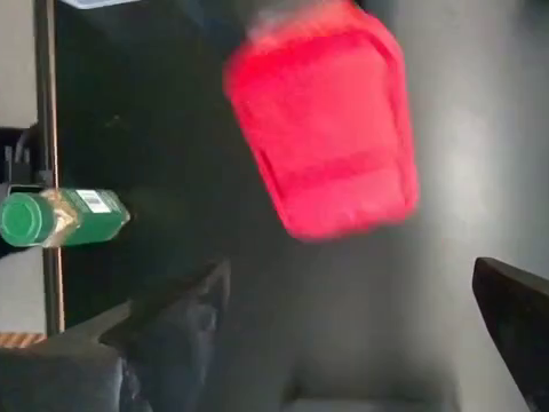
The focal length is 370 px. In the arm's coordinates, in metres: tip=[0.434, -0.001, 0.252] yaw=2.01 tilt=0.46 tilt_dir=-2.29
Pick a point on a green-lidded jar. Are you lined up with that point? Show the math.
Green-lidded jar: at (55, 218)
Spot straight below the gripper: (380, 243)
Offset right in the image ≈ -0.275 m
Offset up in the image ≈ 0.022 m
Image right, in the arm's axes = (cos(yaw), sin(yaw)) = (cos(2.01), sin(2.01)) = (-0.425, 0.905)
Image up, in the arm's axes = (-sin(yaw), cos(yaw)) = (-0.905, -0.425)
Move = offset right × image right + offset up × image up = -0.275 × (-0.425, 0.905) + 0.022 × (-0.905, -0.425) = (0.097, -0.258) m
Goal = tip + move = (0.434, -0.001) + (0.097, -0.258) = (0.531, -0.259) m
Length of the move = √(0.097² + (-0.258)²) = 0.276 m
Lined up (within 0.02 m)? 0.276 ≥ 0.02, so no
